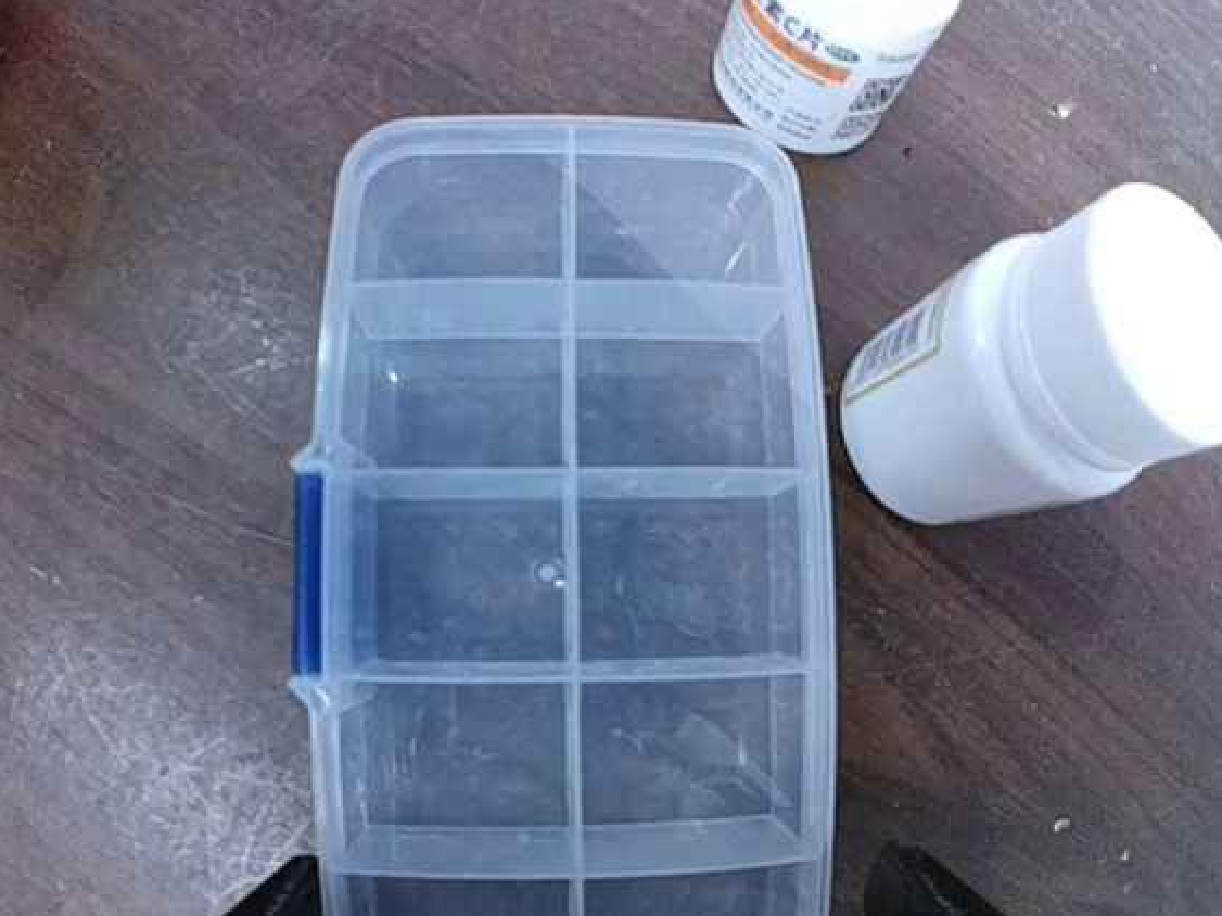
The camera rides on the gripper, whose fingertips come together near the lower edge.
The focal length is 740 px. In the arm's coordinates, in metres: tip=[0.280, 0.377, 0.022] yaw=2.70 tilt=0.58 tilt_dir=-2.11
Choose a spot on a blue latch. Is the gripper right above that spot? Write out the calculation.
Blue latch: pixel (307, 565)
Going straight down, the gripper lands at: (609, 901)
Error right in the image ≈ -0.037 m
Error up in the image ≈ 0.046 m
Image right, in the arm's axes = (cos(yaw), sin(yaw)) = (cos(2.70), sin(2.70)) = (-0.904, 0.427)
Image up, in the arm's axes = (-sin(yaw), cos(yaw)) = (-0.427, -0.904)
Move = error right × image right + error up × image up = -0.037 × (-0.904, 0.427) + 0.046 × (-0.427, -0.904) = (0.014, -0.057) m
New position = tip + move = (0.280, 0.377) + (0.014, -0.057) = (0.294, 0.320) m
Length of the move = √(0.014² + (-0.057)²) = 0.059 m
Lined up (within 0.02 m)? 0.059 ≥ 0.02, so no
